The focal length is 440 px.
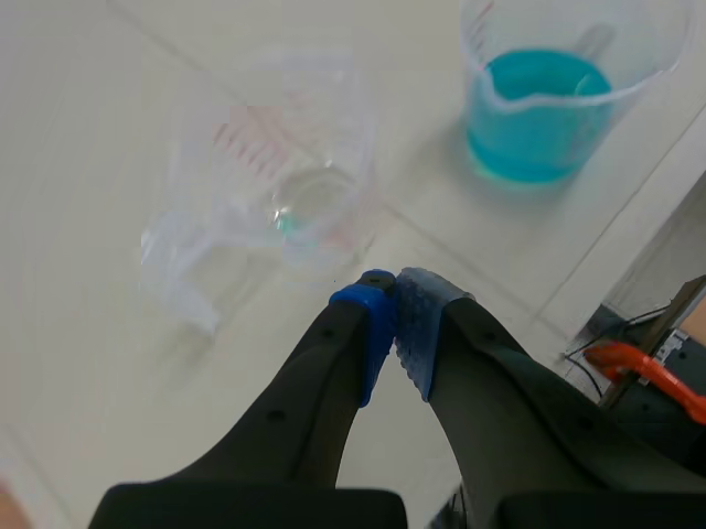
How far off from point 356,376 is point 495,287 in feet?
0.557

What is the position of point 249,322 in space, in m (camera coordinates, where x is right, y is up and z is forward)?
(-0.064, -0.029, 0.262)

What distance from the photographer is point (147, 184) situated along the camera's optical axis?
30.3cm

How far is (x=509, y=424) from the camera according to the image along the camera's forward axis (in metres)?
0.069

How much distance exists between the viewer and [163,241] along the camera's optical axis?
11.35 inches

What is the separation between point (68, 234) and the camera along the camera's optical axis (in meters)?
0.303

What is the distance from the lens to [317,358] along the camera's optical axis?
0.076 meters

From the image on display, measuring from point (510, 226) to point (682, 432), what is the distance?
0.959ft

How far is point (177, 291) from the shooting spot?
27.6 centimetres

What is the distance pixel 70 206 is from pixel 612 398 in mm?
491

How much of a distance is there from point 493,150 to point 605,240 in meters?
0.081

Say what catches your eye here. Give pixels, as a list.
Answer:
- blue beaker (551, 97)

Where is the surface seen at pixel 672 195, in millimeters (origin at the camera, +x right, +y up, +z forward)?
(177, 44, 241)

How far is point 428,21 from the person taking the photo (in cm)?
30.2

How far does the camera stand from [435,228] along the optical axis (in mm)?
259

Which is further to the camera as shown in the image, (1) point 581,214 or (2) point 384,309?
(1) point 581,214

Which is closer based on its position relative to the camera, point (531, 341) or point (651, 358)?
point (531, 341)

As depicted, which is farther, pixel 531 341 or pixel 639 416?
pixel 639 416
